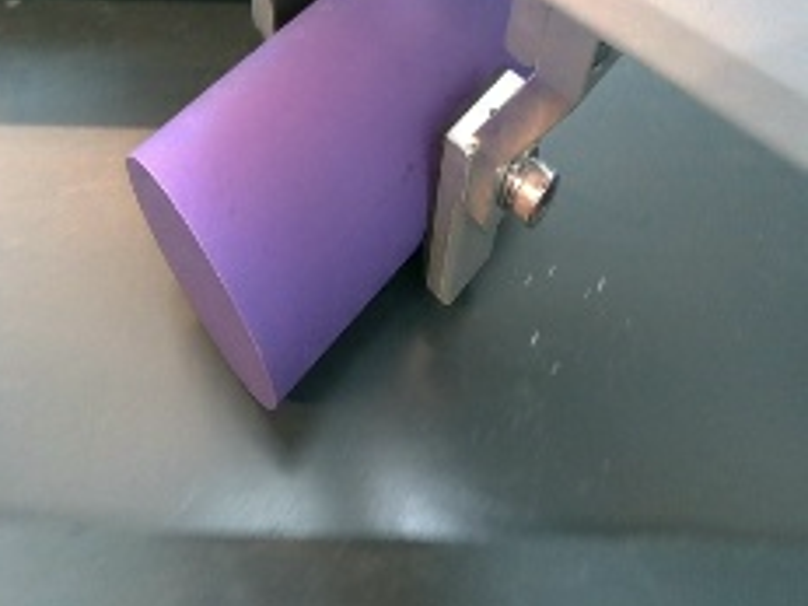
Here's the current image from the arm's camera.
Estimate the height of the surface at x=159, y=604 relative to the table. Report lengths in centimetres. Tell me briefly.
Measured up from the table, the surface at x=159, y=604 is at 2.1 cm.

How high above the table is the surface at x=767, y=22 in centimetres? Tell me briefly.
The surface at x=767, y=22 is 9.0 cm above the table.

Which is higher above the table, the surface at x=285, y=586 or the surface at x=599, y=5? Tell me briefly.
Of the surface at x=285, y=586 and the surface at x=599, y=5, the surface at x=599, y=5 is higher.

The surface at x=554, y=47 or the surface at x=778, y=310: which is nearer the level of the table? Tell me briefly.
Of the surface at x=554, y=47 and the surface at x=778, y=310, the surface at x=778, y=310 is lower.

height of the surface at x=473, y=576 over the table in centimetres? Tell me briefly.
Measured up from the table, the surface at x=473, y=576 is at 1.6 cm.

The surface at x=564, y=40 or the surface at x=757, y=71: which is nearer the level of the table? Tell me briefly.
The one that's lower is the surface at x=564, y=40.

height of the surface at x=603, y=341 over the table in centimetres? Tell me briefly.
Relative to the table, the height of the surface at x=603, y=341 is 0.0 cm.

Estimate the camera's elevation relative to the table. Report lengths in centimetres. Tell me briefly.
The camera is 12.8 cm above the table.

